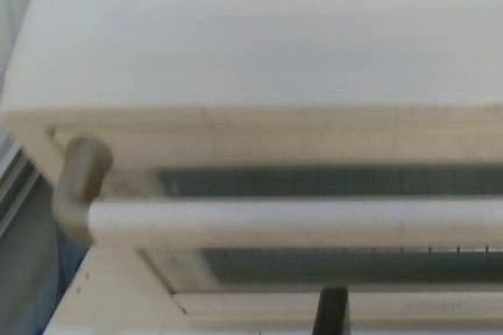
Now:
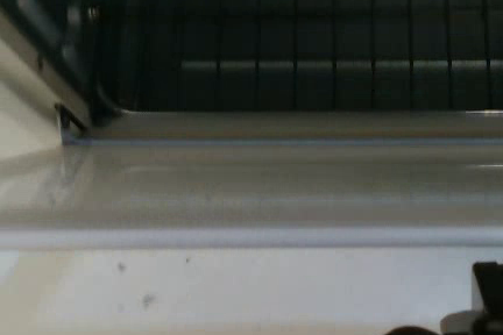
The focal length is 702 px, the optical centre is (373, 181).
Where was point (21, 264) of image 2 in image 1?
out of view
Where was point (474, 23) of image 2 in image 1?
hidden
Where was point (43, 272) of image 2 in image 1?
out of view
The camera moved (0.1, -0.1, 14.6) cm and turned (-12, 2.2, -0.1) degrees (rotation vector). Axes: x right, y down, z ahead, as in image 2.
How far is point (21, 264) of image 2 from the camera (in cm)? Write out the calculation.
Match in image 1: out of view, so can't triangulate
Depth ≈ 43.7 cm
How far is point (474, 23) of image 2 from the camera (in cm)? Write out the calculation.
Match in image 1: hidden, so can't triangulate
Depth ≈ 46.2 cm
